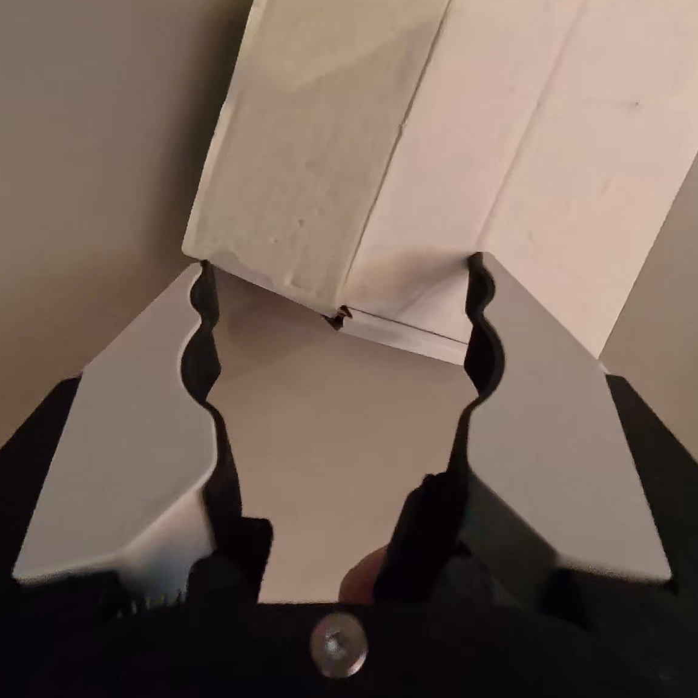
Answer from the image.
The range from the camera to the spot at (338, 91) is 12 cm.
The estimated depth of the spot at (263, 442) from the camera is 20 cm.
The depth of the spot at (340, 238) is 13 cm.
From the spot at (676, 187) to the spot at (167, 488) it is 19 cm.
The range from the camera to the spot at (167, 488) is 7 cm.
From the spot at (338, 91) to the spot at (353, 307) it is 6 cm.
